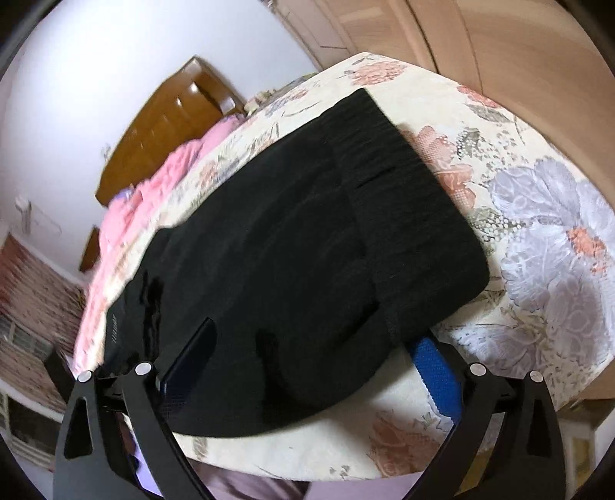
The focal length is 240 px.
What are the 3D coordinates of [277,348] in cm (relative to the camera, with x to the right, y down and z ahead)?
(-2.0, 5.6, 13.6)

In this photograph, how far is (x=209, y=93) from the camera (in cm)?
130.7

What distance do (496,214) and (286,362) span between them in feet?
0.52

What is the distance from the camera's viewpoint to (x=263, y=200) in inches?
8.04

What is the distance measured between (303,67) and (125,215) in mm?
1671

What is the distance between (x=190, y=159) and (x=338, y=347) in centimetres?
142.9

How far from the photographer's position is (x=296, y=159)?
202 millimetres

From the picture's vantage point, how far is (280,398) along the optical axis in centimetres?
12.2

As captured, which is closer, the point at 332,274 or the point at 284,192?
the point at 332,274

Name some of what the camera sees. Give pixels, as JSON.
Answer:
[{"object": "cream floral bedsheet", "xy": [538, 239]}]

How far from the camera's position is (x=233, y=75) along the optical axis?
1.32 metres

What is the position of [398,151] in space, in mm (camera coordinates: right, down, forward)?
(57, -67, 136)

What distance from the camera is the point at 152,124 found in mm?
1362

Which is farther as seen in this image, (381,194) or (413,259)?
(381,194)

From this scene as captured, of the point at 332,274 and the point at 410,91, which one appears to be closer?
the point at 332,274

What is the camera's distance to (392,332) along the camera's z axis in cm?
9.8

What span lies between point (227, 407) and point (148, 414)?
0.362ft

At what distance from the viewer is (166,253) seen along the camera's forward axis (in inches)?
11.74
